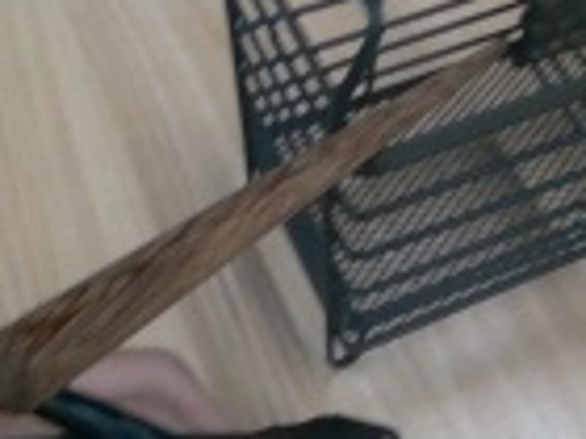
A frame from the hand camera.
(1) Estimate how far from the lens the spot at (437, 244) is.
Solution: It's about 11.8 in away.
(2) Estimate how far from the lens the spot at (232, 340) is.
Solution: It's about 11.3 in away.
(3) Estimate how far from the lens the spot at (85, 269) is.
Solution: It's about 11.9 in away.
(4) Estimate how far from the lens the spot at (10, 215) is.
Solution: It's about 12.4 in away.
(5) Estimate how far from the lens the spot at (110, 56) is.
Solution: It's about 13.9 in away.
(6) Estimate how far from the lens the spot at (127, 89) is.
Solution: It's about 13.5 in away.
